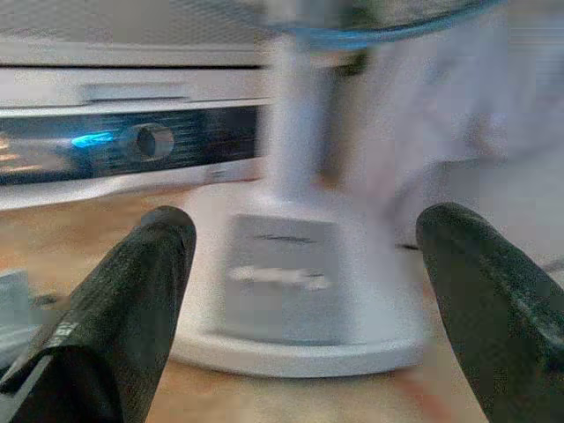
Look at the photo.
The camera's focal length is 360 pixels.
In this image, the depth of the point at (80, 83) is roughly 43 centimeters.
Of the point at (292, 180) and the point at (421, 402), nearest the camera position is the point at (421, 402).
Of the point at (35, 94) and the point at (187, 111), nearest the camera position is the point at (35, 94).
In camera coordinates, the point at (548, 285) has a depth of 7 centimeters.
